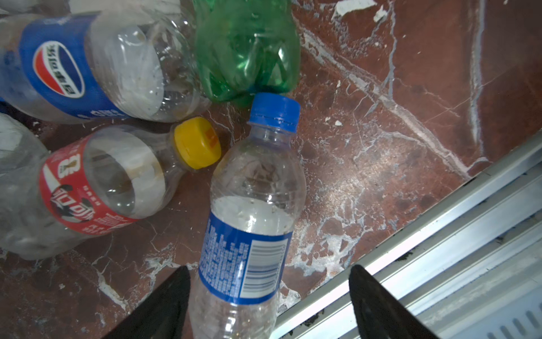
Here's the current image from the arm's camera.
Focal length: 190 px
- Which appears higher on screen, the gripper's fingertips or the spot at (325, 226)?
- The spot at (325, 226) is higher in the picture.
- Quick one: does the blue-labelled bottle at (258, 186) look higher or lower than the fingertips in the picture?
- In the picture, the blue-labelled bottle at (258, 186) appears higher than the fingertips.
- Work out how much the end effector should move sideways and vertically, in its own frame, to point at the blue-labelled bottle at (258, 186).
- It's 0.5 cm to the left and 3.4 cm up.
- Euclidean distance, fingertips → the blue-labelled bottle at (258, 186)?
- Around 4.3 cm, I'd say.
